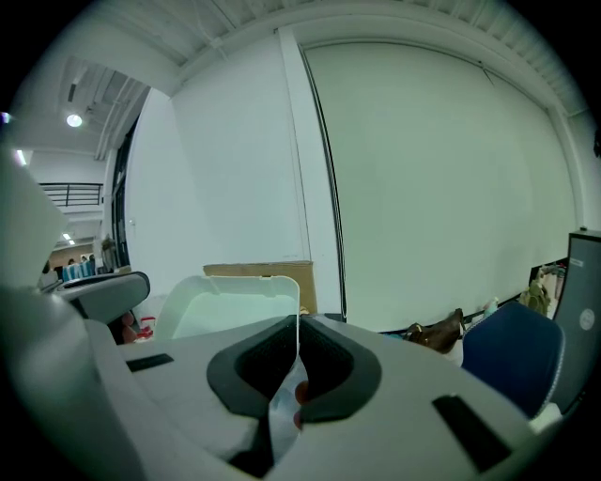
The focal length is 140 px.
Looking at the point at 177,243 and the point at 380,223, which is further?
the point at 177,243

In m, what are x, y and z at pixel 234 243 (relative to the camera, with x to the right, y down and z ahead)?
(-0.315, 0.016, 0.638)

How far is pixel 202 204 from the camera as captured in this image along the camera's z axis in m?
0.68

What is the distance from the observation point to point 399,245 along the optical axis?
2.035 feet

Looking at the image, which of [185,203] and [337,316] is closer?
[337,316]

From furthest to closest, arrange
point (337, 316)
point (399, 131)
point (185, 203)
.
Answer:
1. point (185, 203)
2. point (399, 131)
3. point (337, 316)

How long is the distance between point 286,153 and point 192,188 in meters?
0.60

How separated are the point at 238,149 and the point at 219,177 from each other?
17.1 centimetres

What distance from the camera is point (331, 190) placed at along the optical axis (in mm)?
509

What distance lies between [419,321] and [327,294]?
2.067 feet

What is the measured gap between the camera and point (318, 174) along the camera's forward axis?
1.588 ft

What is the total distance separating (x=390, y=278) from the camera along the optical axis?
0.64 meters

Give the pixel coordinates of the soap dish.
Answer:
[234, 302]

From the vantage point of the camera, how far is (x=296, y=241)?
0.56 m

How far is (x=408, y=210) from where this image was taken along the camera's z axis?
0.60m

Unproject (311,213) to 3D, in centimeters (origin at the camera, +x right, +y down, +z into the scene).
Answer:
(3.9, -9.7, 50.6)

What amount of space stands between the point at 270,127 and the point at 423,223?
2.855 feet

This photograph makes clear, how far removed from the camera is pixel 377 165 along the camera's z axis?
0.62m
